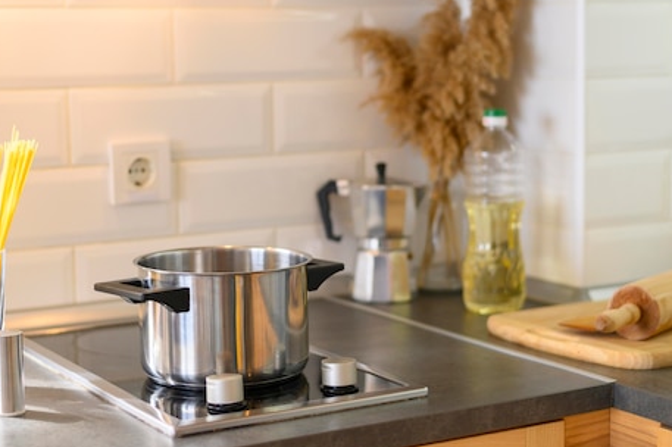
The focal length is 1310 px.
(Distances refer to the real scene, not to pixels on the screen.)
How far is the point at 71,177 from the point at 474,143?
0.62 m

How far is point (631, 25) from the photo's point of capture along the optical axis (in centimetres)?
199

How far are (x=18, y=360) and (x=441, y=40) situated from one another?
92 cm

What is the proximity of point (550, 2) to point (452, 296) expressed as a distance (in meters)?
0.47

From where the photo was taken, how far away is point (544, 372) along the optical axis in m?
1.54

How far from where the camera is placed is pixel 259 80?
1967 mm

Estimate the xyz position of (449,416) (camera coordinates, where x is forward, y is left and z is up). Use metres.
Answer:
(1.37, -0.12, -0.20)

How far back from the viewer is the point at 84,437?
1.28m

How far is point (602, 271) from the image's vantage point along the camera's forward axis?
2.01 meters

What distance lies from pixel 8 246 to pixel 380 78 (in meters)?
0.64

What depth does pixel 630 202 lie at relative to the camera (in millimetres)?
2027

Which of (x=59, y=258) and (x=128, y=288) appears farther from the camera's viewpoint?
(x=59, y=258)

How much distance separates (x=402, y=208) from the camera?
196cm

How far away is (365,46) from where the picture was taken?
2.02m

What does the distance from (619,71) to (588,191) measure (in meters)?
0.19

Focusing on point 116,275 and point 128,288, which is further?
point 116,275

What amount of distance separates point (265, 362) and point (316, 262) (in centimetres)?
18

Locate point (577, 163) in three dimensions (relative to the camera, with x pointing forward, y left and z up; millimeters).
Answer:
(1977, -363, 90)

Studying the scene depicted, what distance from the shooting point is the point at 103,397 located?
1.43m

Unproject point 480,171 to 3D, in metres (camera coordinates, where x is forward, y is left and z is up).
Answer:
(2.02, -0.22, 0.08)

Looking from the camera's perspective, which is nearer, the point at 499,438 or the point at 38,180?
the point at 499,438
